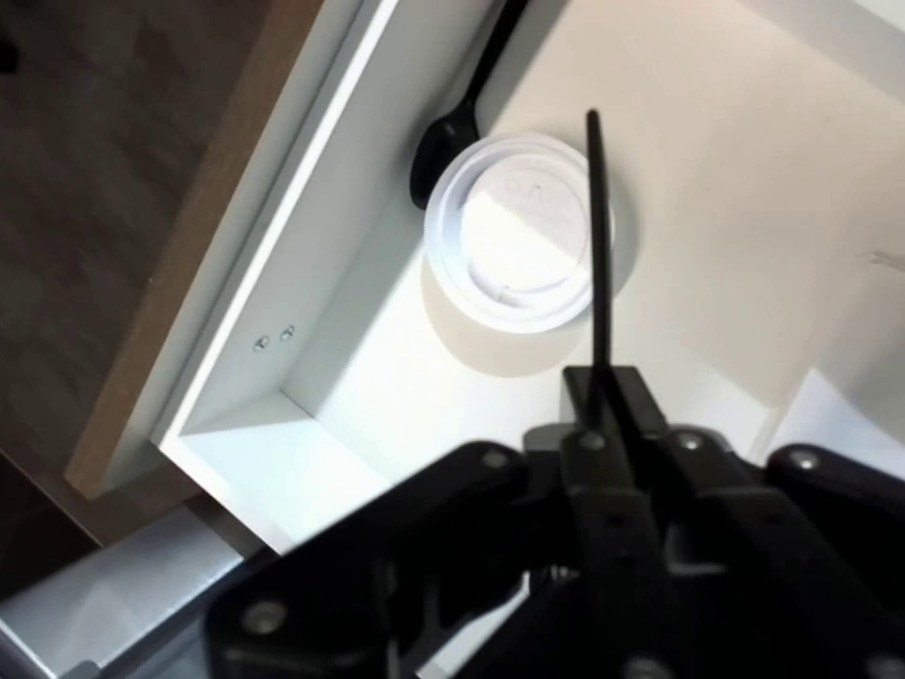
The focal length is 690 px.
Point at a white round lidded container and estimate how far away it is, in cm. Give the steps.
Position in the image: (518, 231)
Edges: (500, 137), (512, 333)
Apparent span = sqrt((512 - 500)^2 + (333 - 137)^2) = 196 px
Physical span: about 9.2 cm
Depth = focal length * physical span / apparent span = 690 * 9.2 / 196 = 32.4 cm
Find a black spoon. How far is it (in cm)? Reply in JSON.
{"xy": [449, 145], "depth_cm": 33.4}
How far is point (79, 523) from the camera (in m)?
1.64
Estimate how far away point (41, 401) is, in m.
1.60
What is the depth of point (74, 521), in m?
1.65
